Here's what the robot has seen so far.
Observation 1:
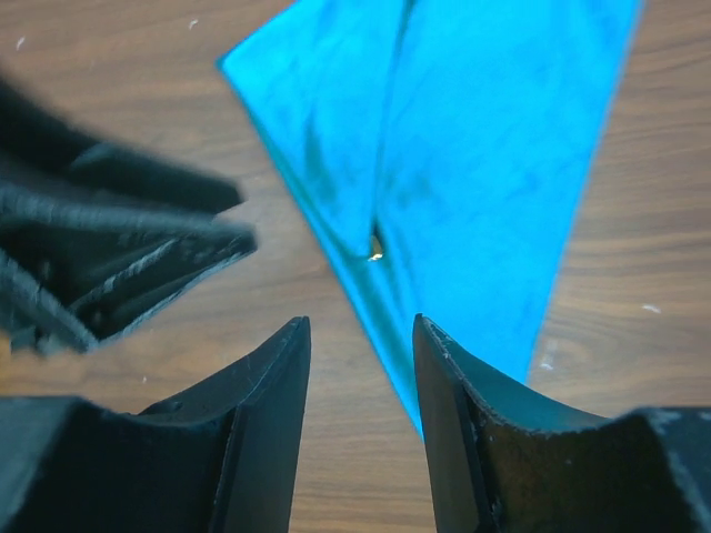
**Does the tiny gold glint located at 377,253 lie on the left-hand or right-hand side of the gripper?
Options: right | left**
right

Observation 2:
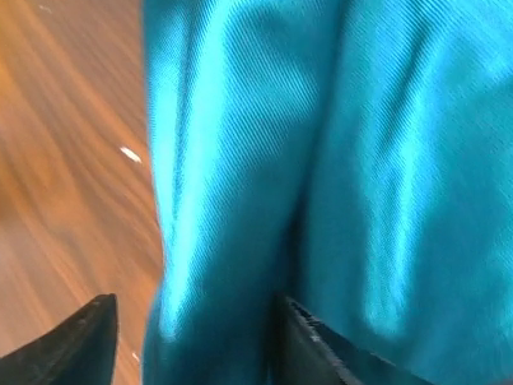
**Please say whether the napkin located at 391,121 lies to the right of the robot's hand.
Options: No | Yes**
Yes

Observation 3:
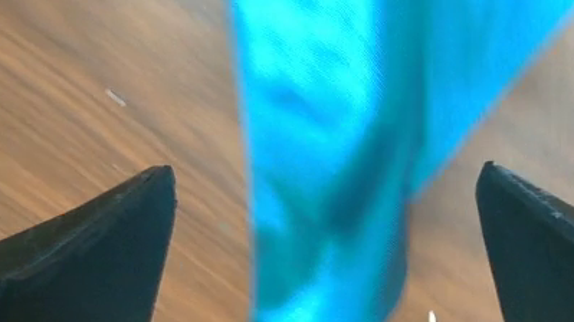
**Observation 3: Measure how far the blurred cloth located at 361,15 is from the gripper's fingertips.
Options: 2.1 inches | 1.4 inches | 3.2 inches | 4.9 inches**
2.1 inches

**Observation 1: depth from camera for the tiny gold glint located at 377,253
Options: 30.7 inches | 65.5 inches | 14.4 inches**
14.4 inches

